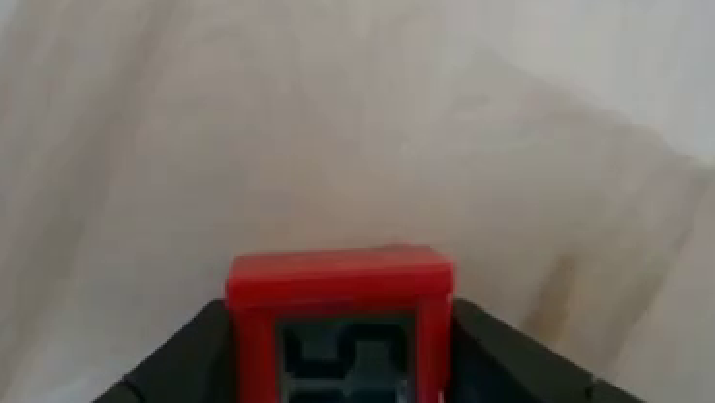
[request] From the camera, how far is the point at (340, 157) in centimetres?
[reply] 10.6
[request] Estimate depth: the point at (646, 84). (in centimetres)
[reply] 11.1
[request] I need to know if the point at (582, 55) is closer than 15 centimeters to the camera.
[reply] Yep.
